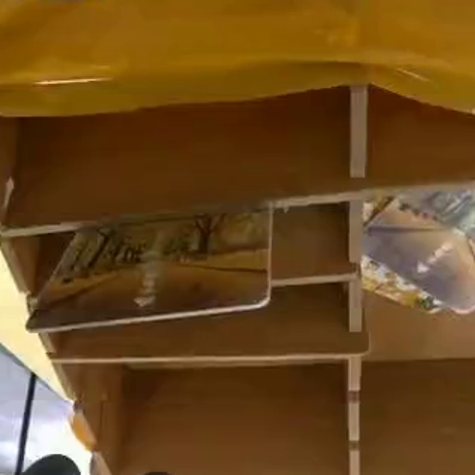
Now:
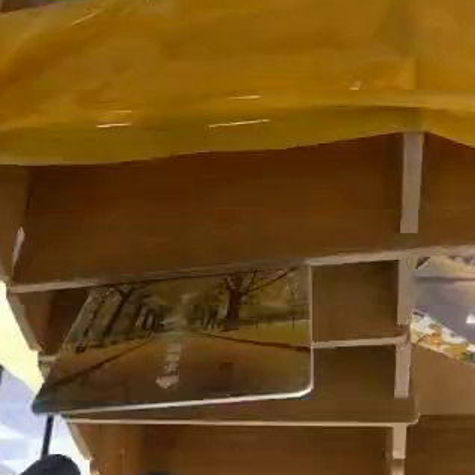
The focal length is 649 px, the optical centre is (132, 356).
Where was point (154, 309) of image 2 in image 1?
[133, 247]
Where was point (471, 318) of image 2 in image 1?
[421, 267]
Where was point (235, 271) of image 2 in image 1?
[204, 213]
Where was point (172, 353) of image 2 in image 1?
[148, 279]
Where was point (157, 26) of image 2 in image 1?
out of view
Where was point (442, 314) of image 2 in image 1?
[396, 263]
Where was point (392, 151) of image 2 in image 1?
[340, 103]
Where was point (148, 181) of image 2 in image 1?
[127, 134]
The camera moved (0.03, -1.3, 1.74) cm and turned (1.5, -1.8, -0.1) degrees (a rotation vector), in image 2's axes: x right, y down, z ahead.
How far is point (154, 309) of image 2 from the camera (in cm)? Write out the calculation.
Same point in image 1: (133, 247)
Lens distortion: small
With the camera's turn undone = (133, 247) rotated by (-1.5, 1.8, 0.1) degrees = (154, 264)
Disparity in y = 264 − 309 = -45 px
Pixels from centre = 264 − 356 = -92 px
Depth = (focal length × move down − pixels from centre × move ahead) / disparity = (649 × (-1.3) − (-92) × 1.74) / (-45) = (-843.7 − (-160.08)) / (-45) = -683.62 / (-45) = 15.2 cm
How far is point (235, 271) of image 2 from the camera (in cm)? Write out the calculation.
Same point in image 1: (204, 213)
Lens distortion: small
With the camera's turn undone = (204, 213) rotated by (-1.5, 1.8, 0.1) degrees = (225, 230)
Disparity in y = 230 − 271 = -41 px
Pixels from centre = 230 − 356 = -126 px
Depth = (focal length × move down − pixels from centre × move ahead) / disparity = (649 × (-1.3) − (-126) × 1.74) / (-41) = (-843.7 − (-219.24)) / (-41) = -624.46 / (-41) = 15.2 cm
